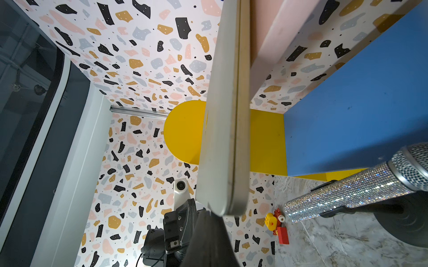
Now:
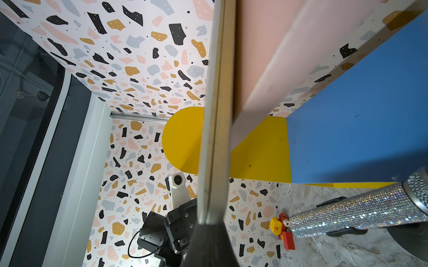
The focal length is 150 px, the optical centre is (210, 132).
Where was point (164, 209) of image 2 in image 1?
[161, 203]
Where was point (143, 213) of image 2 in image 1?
[140, 207]
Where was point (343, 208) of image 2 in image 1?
[335, 188]
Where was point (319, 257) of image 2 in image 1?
[312, 249]
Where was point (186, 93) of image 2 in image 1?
[187, 88]
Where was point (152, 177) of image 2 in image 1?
[150, 172]
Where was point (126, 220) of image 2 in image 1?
[122, 214]
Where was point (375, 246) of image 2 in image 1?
[364, 234]
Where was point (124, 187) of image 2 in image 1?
[121, 181]
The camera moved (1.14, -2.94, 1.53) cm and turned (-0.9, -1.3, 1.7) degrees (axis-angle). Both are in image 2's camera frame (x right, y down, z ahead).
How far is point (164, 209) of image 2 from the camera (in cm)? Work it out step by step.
Match in image 1: (161, 203)
Lens distortion: small, but non-square pixels can throw off triangulation
Depth ≈ 78.8 cm
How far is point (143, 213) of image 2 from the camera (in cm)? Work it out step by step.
Match in image 1: (140, 207)
Lens distortion: small, but non-square pixels can throw off triangulation
Depth ≈ 77.9 cm
